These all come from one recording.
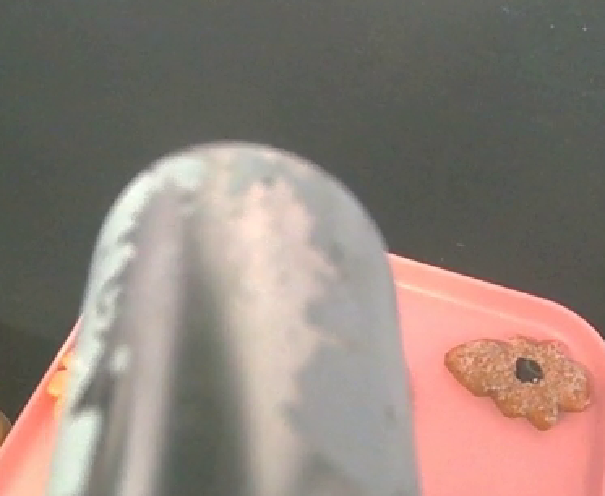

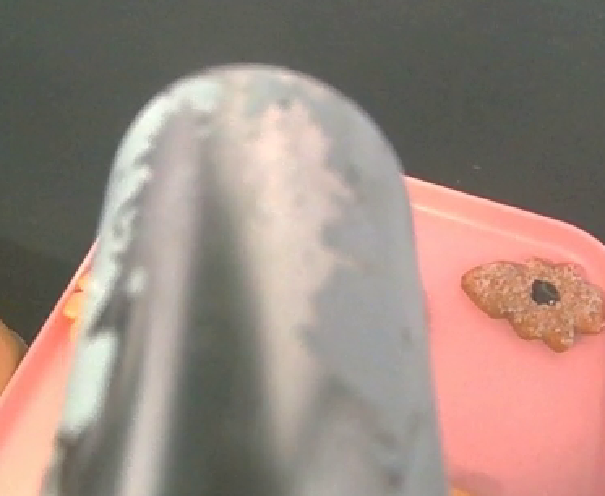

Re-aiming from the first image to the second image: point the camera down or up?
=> down
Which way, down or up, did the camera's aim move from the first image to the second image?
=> down
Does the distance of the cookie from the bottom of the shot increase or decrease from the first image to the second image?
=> increase
